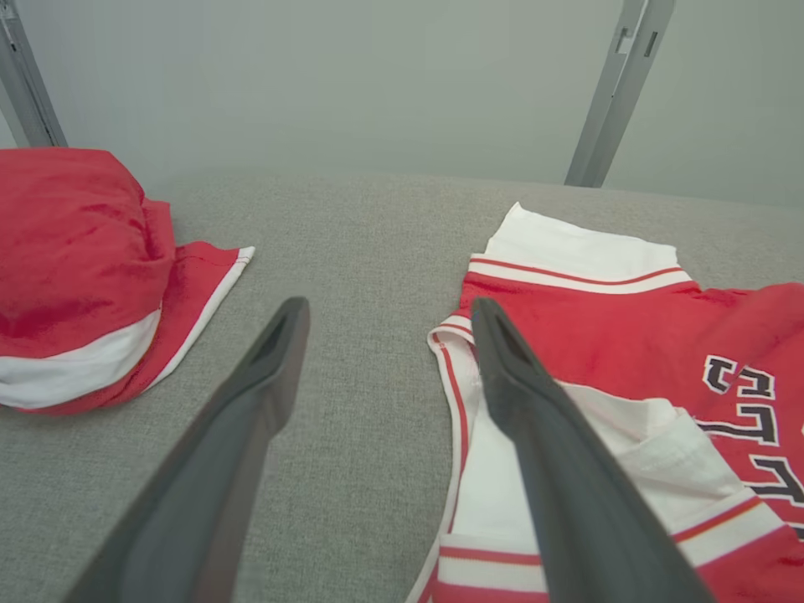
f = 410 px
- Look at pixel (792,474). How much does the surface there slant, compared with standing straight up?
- ~87 deg.
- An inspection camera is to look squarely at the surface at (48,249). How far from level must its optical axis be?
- ~62 deg.
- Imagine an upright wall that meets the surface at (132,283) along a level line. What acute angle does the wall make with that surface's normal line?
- ~62 deg.
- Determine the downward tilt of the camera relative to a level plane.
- ~46 deg.
